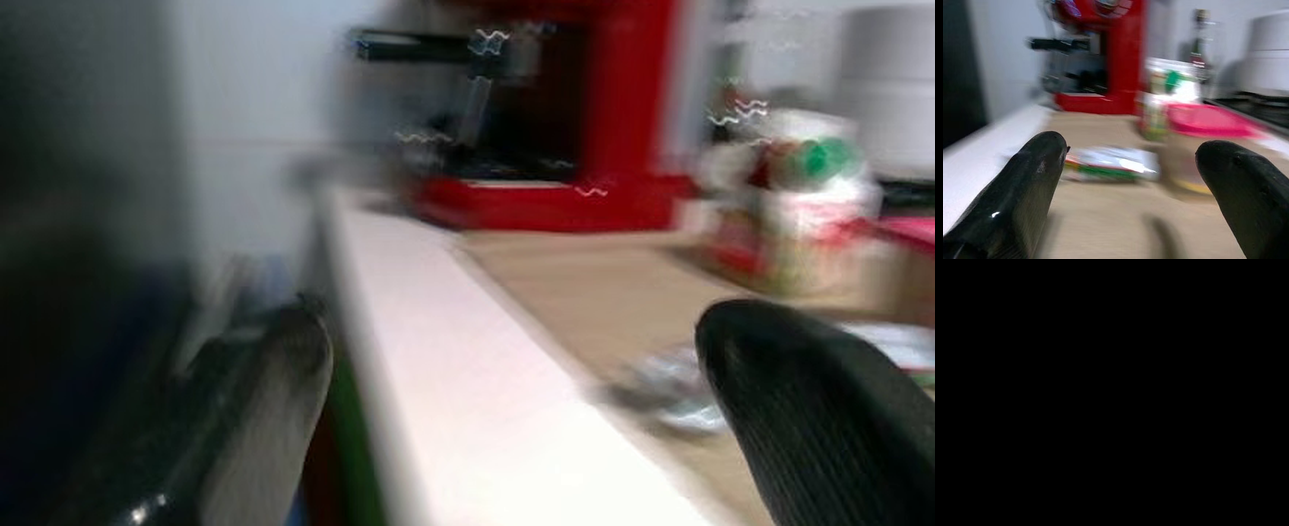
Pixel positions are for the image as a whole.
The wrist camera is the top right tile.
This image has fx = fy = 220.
Prompt: need distance the flat foil packet near [1110, 164] to pixel [1095, 48]
[meters]
Response: 0.384 m

Prompt: What's the range from the camera to pixel [1058, 51] in meters?
Response: 0.510 m

Prompt: in the picture how much farther away pixel [1134, 201] is than pixel [1101, 239]
[meters]
Response: 0.037 m

Prompt: Please determine how far apart pixel [1036, 138] and pixel [1024, 182] are. [meters]
Response: 0.027 m

Prompt: hey which is further back, pixel [1136, 44] or the flat foil packet near [1110, 164]
Response: pixel [1136, 44]

Prompt: What distance is there between pixel [1101, 239] and pixel [1136, 44] in meters?
Response: 0.382 m

